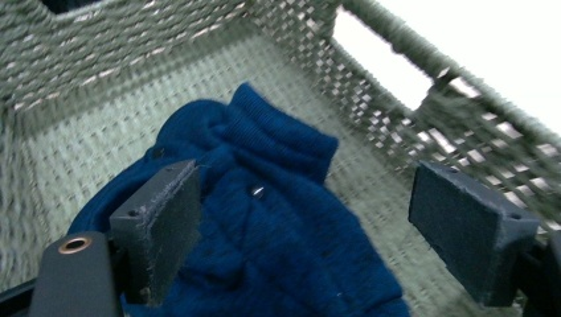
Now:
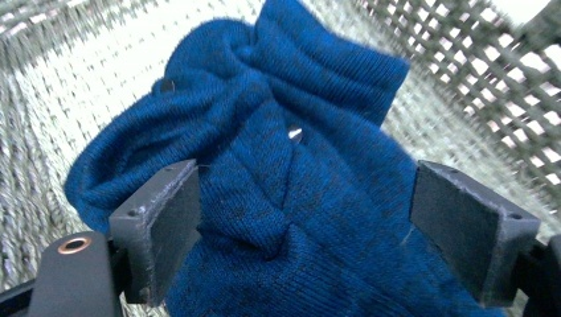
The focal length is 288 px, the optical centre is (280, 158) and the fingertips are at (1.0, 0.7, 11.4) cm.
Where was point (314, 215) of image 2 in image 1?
[263, 253]
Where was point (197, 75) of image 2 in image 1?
[181, 146]
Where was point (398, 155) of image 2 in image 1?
[335, 207]
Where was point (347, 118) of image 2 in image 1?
[295, 179]
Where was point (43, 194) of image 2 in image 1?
[43, 244]
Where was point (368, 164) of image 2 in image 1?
[312, 215]
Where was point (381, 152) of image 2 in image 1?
[321, 205]
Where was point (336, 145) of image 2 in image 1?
[288, 201]
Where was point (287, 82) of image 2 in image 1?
[250, 152]
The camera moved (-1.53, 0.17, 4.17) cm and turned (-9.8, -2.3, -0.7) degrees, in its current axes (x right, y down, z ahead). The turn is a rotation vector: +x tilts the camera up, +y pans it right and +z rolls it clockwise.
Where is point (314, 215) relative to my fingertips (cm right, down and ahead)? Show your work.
In image 1: (263, 253)
Lens distortion: small
Without the rotation = (263, 253) rotated by (9.8, 2.3, 0.7) degrees = (274, 201)
Shift in x = 274 − 314 = -40 px
Pixels from centre = 274 − 280 = -6 px
Depth = (focal length × move right − pixels from centre × move ahead) / shift = (288 × (-1.53) − (-6) × 4.17) / (-40) = (-440.64 − (-25.02)) / (-40) = -415.62 / (-40) = 10.4 cm
Right of the camera = (x − centre x) × depth / focal length = (314 − 280) × 10.4 / 288 = 1.2 cm
Down from the camera = (y − centre y) × depth / focal length = (215 − 158) × 10.4 / 288 = 2.1 cm
Offset = (right, down, depth) − fingertips = (1.2, 2.1, 10.4) − (1.0, 0.7, 11.4) = (0.2, 1.4, -1.0) cm
Between the fingers? yes
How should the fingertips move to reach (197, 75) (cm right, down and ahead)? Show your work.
In image 1: (181, 146)
Lens distortion: small
Without the rotation = (181, 146) rotated by (9.8, 2.3, 0.7) degrees = (192, 95)
Shift in y = 95 − 75 = 20 px
Pixels from centre = 95 − 158 = -63 px
Depth = (focal length × move down − pixels from centre × move ahead) / shift = (288 × 0.17 − (-63) × 4.17) / 20 = (48.96 − (-262.71)) / 20 = 311.67 / 20 = 15.6 cm
Right of the camera = (x − centre x) × depth / focal length = (197 − 280) × 15.6 / 288 = -4.5 cm
Down from the camera = (y − centre y) × depth / focal length = (75 − 158) × 15.6 / 288 = -4.5 cm
Offset = (right, down, depth) − fingertips = (-4.5, -4.5, 15.6) − (1.0, 0.7, 11.4) = (-5.5, -5.2, 4.2) cm
Between the fingers? no
